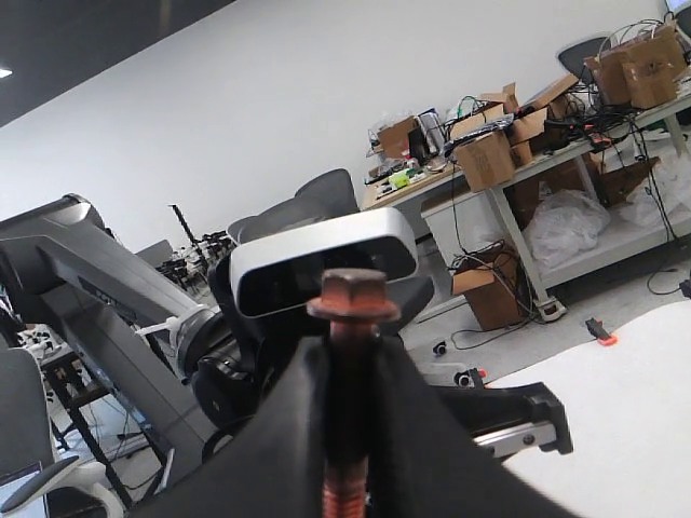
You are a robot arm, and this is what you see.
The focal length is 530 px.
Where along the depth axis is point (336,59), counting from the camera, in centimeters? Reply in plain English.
From the viewpoint of this photo, point (336,59) is 346.7 centimeters away.

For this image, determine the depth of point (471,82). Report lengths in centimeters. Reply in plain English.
The estimated depth of point (471,82) from the camera is 345.8 centimeters.

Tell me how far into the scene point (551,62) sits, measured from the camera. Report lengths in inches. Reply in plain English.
From the viewpoint of this photo, point (551,62) is 134.9 inches away.

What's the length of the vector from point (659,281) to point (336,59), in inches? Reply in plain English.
The actual distance between point (659,281) and point (336,59) is close to 91.7 inches.

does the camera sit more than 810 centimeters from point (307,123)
Nope.

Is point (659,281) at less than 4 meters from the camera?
Yep.

